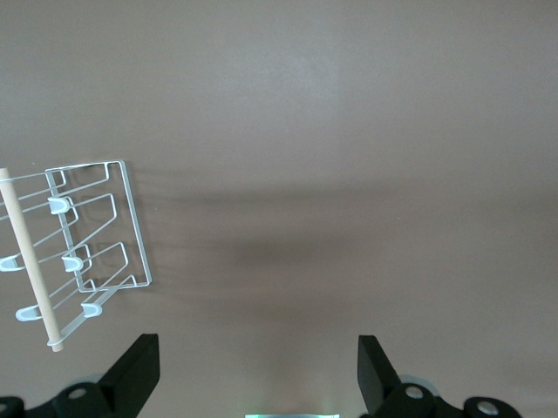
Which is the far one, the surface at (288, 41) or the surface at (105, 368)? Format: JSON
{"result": "surface at (105, 368)"}
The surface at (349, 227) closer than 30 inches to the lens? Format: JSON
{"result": true}
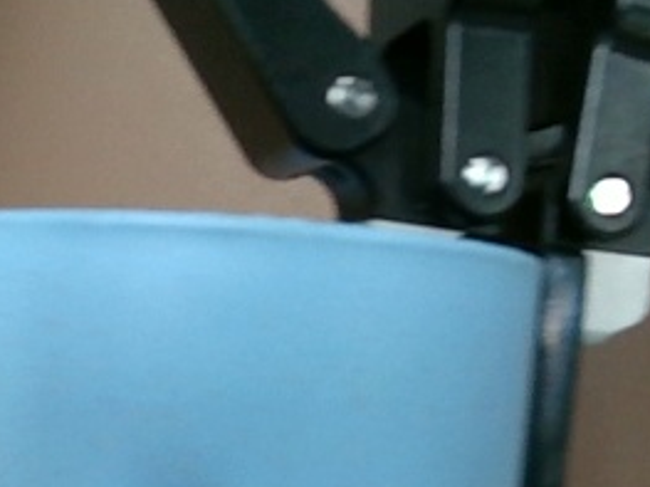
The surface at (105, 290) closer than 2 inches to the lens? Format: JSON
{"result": false}
